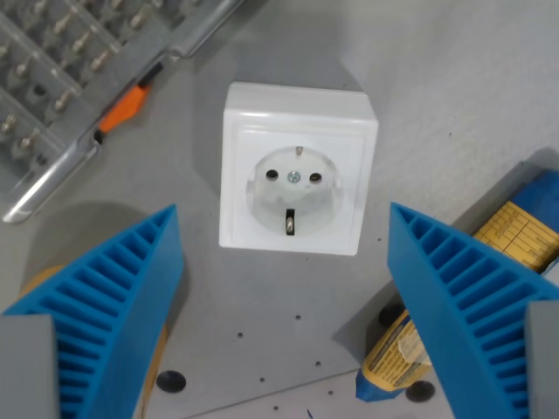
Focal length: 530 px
<question>Tell me how wide the white socket at (300, 144) is. Roughly is fine. Reply in plain English.</question>
<answer>I'd estimate 60 mm.</answer>
<question>Estimate depth: the white socket at (300, 144). Roughly is fine. Reply in plain English.</question>
<answer>206 mm or so.</answer>
